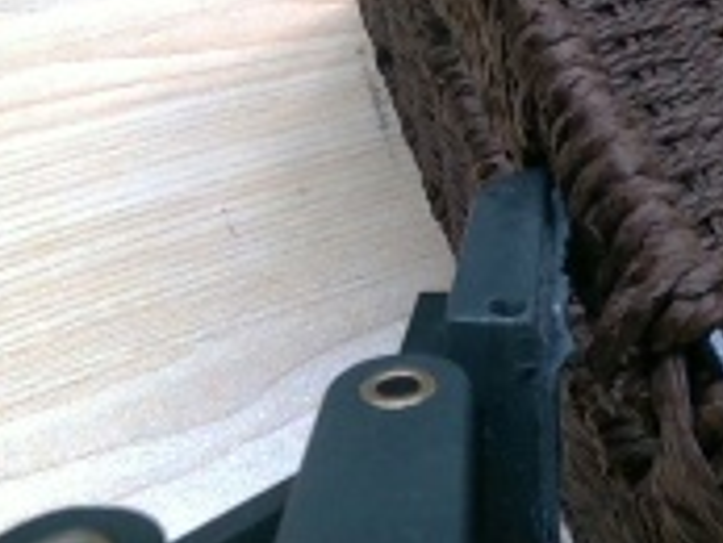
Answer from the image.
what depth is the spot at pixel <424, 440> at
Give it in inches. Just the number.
2.6
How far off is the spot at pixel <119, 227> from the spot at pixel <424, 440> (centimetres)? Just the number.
18.2
